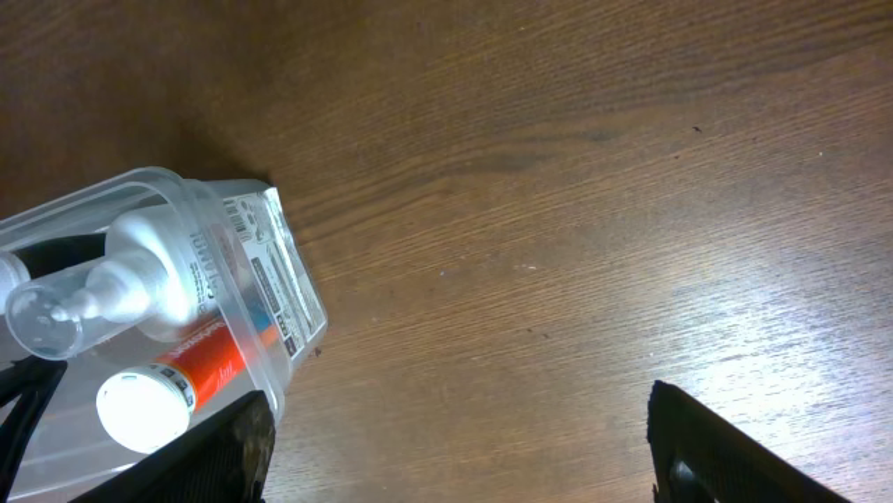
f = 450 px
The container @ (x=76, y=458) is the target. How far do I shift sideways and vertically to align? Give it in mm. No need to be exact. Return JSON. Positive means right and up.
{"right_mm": -299, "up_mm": -235}
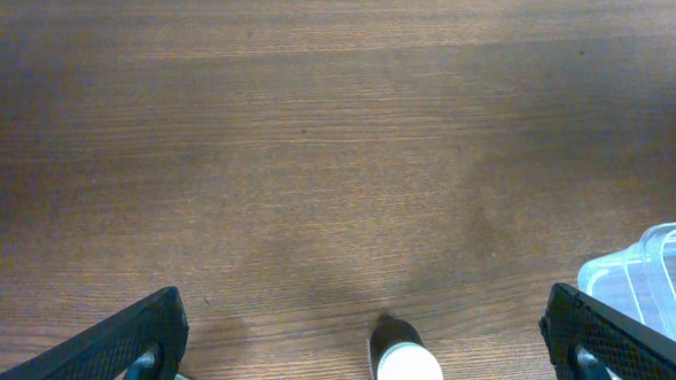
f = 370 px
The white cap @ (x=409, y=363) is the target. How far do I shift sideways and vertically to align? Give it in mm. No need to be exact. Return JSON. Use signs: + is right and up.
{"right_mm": 20, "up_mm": -86}
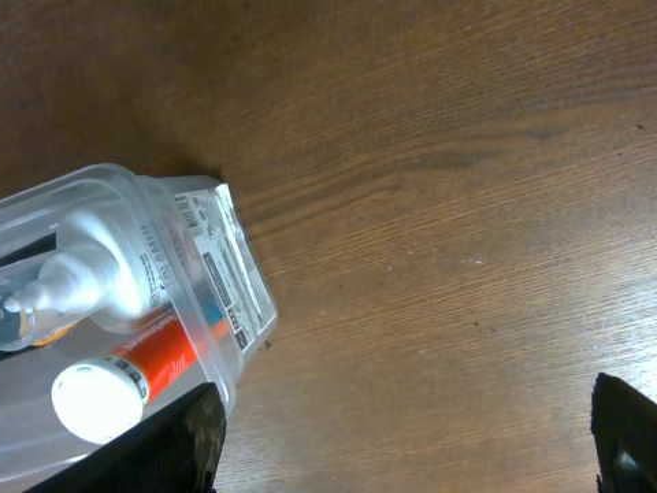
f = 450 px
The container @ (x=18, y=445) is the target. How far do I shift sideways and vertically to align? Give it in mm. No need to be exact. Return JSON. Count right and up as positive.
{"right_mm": -309, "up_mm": -232}
